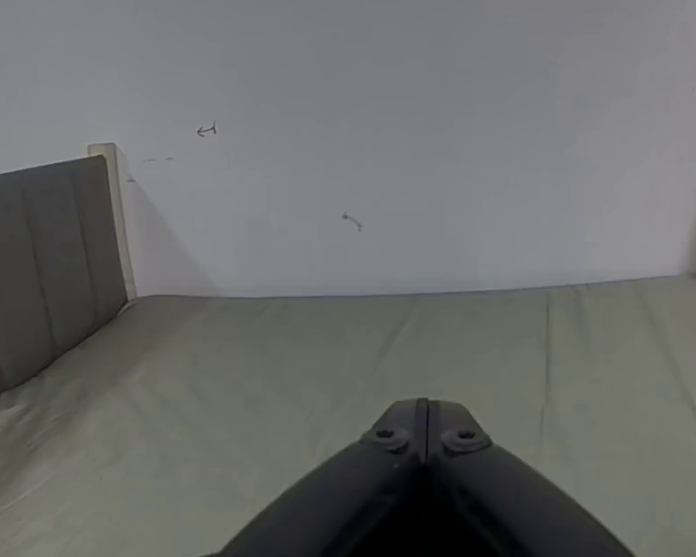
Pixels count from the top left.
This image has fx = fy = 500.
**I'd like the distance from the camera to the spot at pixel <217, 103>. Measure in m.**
I'd say 1.098 m.

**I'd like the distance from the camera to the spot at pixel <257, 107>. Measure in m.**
I'd say 1.089 m.

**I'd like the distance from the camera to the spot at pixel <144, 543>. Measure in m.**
I'd say 0.477 m.

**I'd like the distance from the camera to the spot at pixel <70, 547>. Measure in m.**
I'd say 0.459 m.

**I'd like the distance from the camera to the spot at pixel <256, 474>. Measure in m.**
I'd say 0.590 m.

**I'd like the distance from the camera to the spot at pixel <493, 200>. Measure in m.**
I'd say 1.083 m.

